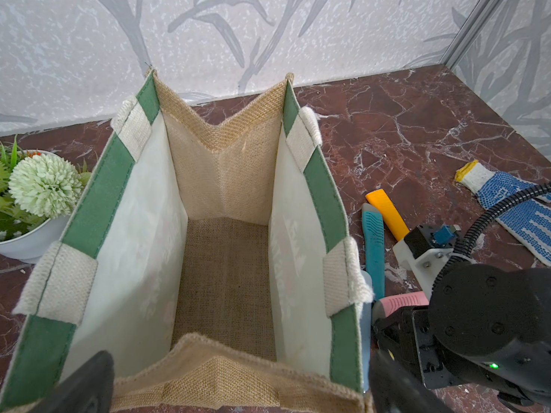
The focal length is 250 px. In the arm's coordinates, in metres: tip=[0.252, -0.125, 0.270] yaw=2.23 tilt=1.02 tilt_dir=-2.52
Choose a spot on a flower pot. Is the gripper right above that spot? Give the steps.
Flower pot: pixel (14, 245)
Spot straight below the gripper: (240, 369)
Error right in the picture ≈ -0.243 m
Error up in the picture ≈ 0.119 m
Picture right, in the arm's axes = (cos(yaw), sin(yaw)) = (cos(2.23), sin(2.23)) = (-0.612, 0.790)
Picture up, in the arm's axes = (-sin(yaw), cos(yaw)) = (-0.790, -0.612)
Move = error right × picture right + error up × picture up = -0.243 × (-0.612, 0.790) + 0.119 × (-0.790, -0.612) = (0.055, -0.265) m
New position = tip + move = (0.252, -0.125) + (0.055, -0.265) = (0.307, -0.390) m
Length of the move = √(0.055² + (-0.265)²) = 0.271 m
Lined up (within 0.02 m)? 0.271 ≥ 0.02, so no
